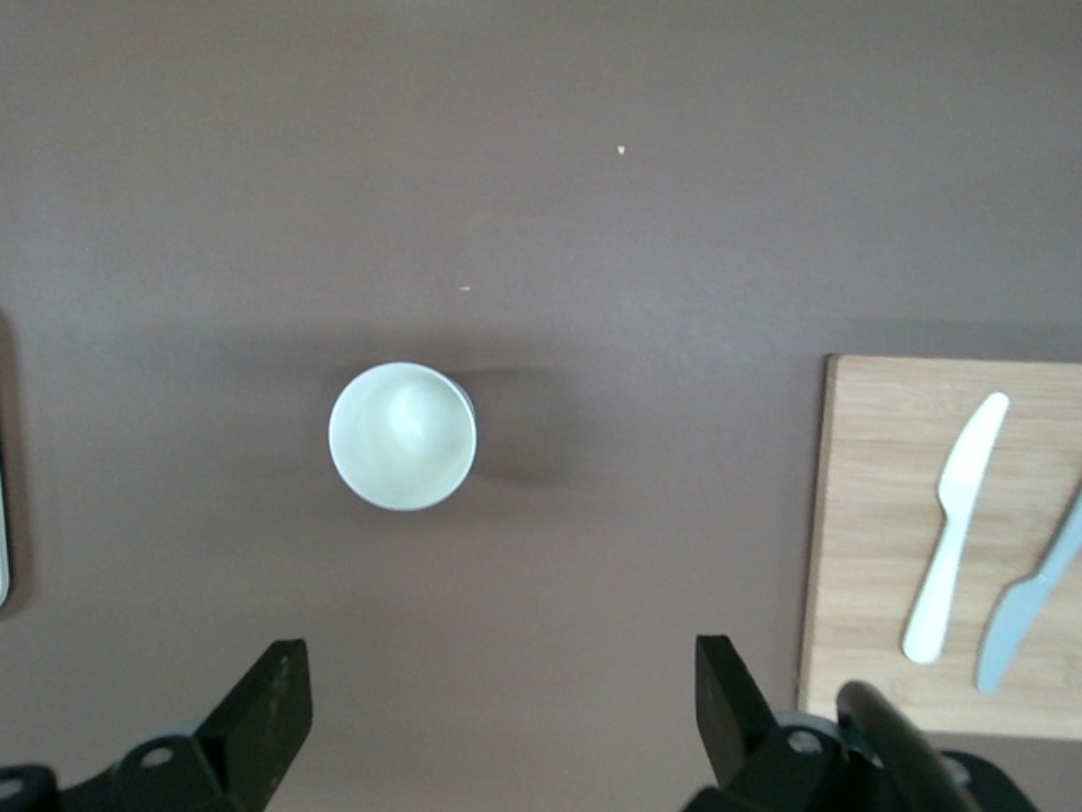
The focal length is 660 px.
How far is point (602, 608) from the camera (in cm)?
42.6
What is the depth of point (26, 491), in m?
0.427
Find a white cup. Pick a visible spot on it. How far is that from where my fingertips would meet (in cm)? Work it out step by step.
Where the fingertips would meet: pixel (502, 647), depth ≈ 16.4 cm
White cup: pixel (389, 406), depth ≈ 35.5 cm
Forward = object depth - fingertip depth = 35.5 - 16.4 = 19.1 cm
Right of the fingertips ≈ -7.4 cm
Down from the fingertips ≈ -6.1 cm
Distance = √(forward² + right² + down²) = √(19.1² + (-7.4)² + (-6.1)²) = 21.4 cm
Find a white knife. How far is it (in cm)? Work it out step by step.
Pixel: (964, 472)
Edge pixels: (915, 660), (986, 399)
Size in pixels = √((986 - 915)² + (660 - 399)²) = 270 px
Physical size ≈ 16.8 cm
Distance from the camera = focal length × physical size / size in pixels = 660 × 16.8 / 270 = 41.1 cm
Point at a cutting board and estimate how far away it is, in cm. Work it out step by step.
Pixel: (896, 413)
Edge pixels: (939, 730), (954, 361)
Size in pixels = √((954 - 939)² + (730 - 361)²) = 369 px
Physical size ≈ 23.6 cm
Distance from the camera = focal length × physical size / size in pixels = 660 × 23.6 / 369 = 42.2 cm
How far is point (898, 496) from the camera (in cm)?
40.0
